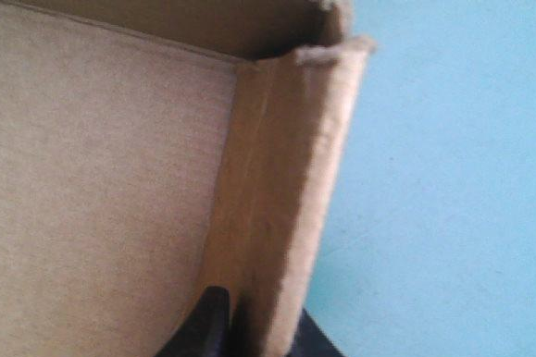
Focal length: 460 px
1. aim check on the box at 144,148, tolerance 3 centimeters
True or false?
false
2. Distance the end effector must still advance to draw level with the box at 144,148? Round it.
2 inches
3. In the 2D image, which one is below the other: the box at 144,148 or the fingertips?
the fingertips
